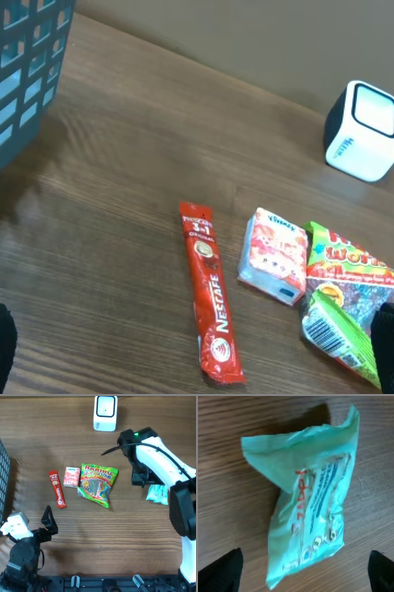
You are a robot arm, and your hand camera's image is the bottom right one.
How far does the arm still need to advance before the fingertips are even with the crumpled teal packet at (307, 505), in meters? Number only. 0.019
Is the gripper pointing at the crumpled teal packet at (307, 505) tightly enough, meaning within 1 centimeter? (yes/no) no
